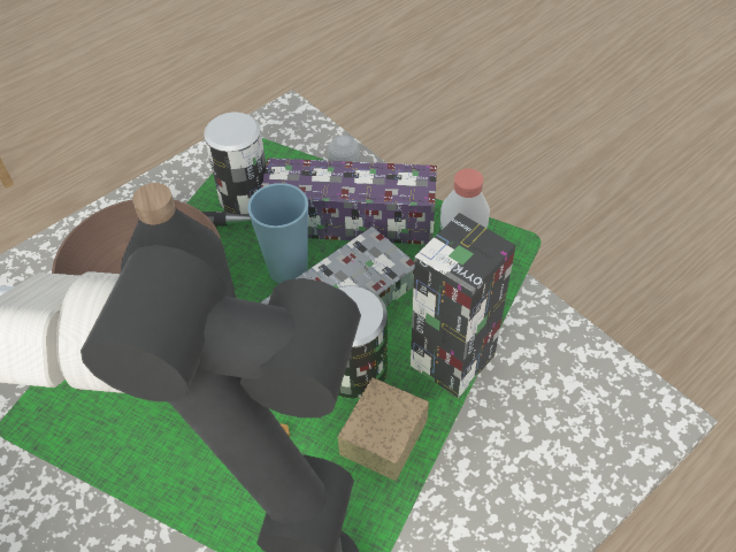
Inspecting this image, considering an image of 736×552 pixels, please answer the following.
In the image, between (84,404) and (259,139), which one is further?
(259,139)

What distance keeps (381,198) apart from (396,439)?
0.968 feet

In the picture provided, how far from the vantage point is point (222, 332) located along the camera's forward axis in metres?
0.459

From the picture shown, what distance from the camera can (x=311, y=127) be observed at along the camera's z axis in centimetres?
114.2

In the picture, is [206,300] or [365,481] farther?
[365,481]

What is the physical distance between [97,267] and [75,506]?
28.6 cm

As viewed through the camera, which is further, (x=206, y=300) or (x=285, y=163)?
(x=285, y=163)

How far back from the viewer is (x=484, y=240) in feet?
2.495

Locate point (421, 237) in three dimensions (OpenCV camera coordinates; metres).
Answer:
(0.065, -0.047, 0.998)

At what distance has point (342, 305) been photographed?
1.670 ft

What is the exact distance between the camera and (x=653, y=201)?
222.7 cm

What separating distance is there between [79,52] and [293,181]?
1992 mm

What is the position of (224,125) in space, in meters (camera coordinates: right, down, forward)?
(-0.168, -0.176, 0.966)

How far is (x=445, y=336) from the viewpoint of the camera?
2.653ft

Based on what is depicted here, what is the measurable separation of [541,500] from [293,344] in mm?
429

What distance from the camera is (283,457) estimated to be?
21.81 inches

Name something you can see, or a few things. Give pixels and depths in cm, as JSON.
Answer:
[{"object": "cup", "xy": [285, 238], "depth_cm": 89.7}, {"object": "box", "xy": [362, 197], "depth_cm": 96.1}]

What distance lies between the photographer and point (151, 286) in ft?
1.443
